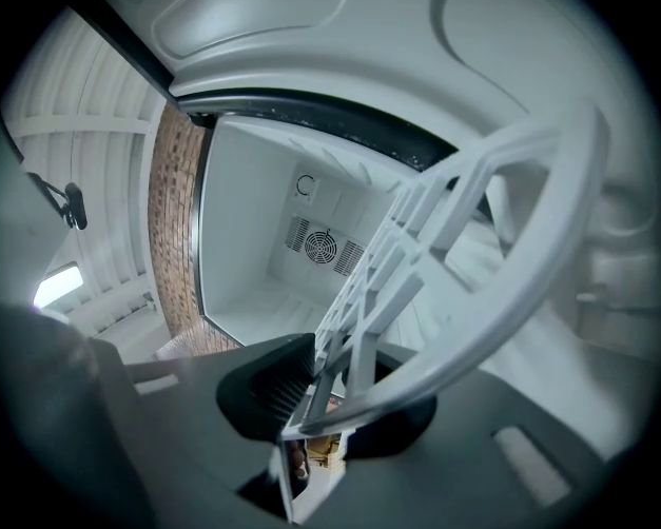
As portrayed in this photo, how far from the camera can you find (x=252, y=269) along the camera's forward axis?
1.281ft

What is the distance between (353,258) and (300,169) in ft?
0.796

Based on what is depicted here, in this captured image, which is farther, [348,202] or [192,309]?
[192,309]

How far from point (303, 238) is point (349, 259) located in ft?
0.417

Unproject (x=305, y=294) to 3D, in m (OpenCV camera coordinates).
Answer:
(-0.073, 0.087, 0.457)

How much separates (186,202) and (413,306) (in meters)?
1.080

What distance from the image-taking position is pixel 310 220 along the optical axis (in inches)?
14.68

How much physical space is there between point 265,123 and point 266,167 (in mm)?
141

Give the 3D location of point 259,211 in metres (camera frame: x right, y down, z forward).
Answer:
(-0.148, -0.111, 0.308)

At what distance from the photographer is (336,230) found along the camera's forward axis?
365 mm

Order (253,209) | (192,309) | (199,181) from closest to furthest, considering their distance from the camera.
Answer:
(199,181), (253,209), (192,309)

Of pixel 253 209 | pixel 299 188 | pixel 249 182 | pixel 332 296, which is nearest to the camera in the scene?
pixel 249 182

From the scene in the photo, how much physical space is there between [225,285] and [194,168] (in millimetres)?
710

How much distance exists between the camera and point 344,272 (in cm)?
40.2

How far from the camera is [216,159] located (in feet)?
0.538

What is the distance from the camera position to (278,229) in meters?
0.403

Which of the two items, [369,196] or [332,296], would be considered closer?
[369,196]

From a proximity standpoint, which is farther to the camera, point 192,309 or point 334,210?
point 192,309

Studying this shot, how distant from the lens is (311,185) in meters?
0.338

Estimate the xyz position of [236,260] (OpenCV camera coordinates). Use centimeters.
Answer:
(-20.2, -0.7, 31.7)

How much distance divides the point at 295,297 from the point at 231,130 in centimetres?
40.8

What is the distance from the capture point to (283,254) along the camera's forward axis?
1.407 feet

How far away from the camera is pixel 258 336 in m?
0.314
